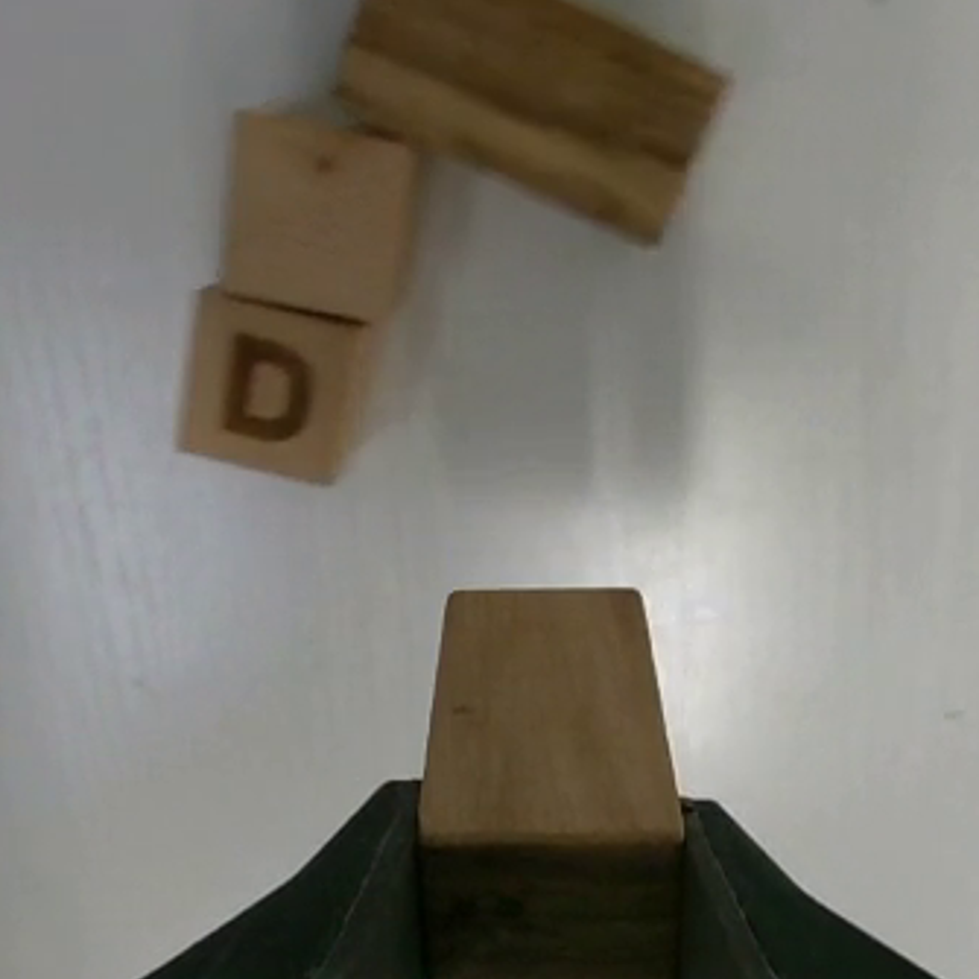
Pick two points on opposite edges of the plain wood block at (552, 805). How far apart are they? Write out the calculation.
Physical size ≈ 2.9 cm
Endpoints: (419, 805), (679, 805)
Apparent size = 679 − 419 = 260 px
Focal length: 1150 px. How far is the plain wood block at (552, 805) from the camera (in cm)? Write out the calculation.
Depth = focal length × physical size ÷ apparent size = 1150 × 2.9 ÷ 260 = 12.8 cm
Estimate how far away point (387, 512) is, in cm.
24.3
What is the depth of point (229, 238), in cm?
19.5
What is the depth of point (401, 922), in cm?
11.3
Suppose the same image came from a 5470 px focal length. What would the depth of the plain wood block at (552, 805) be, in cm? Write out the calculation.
Depth = focal length × physical size ÷ apparent size = 5470 × 2.9 ÷ 260 = 61.0 cm
